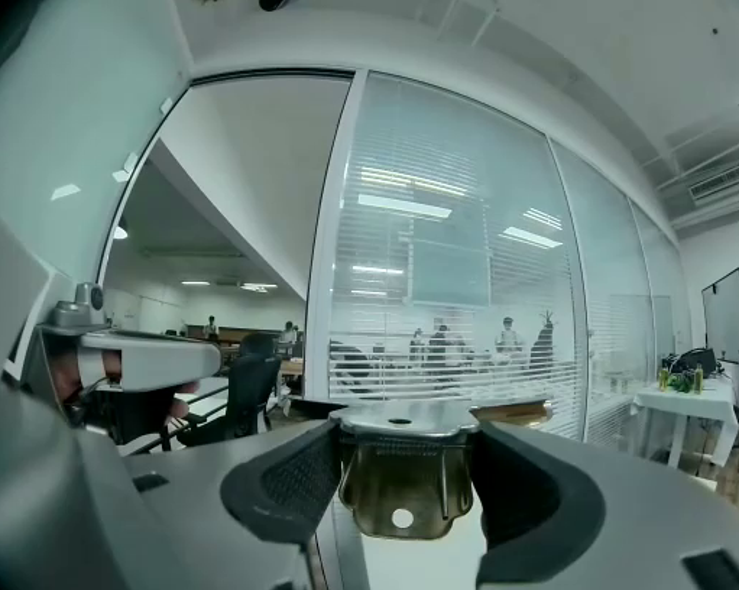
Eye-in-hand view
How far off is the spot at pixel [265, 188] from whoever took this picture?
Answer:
2709 mm
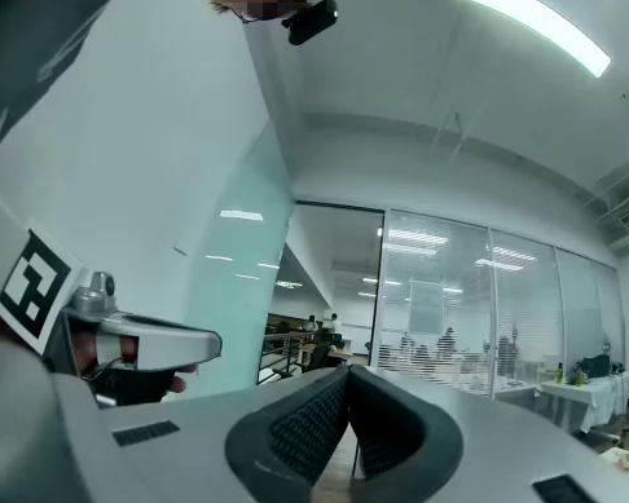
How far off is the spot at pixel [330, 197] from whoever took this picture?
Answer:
1934 mm
